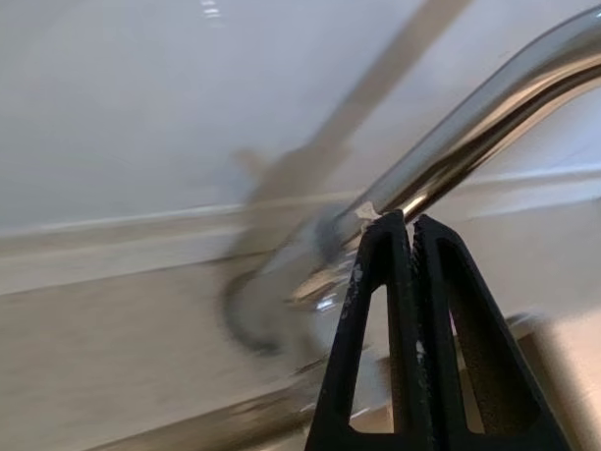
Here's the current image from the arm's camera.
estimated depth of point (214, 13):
24.3 cm.
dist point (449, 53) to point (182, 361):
22.3 cm.
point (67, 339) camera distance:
35.5 cm.
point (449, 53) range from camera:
32.1 cm.
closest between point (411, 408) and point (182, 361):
Point (411, 408).
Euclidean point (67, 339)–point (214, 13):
20.3 cm.
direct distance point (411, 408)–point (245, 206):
30.0 cm.
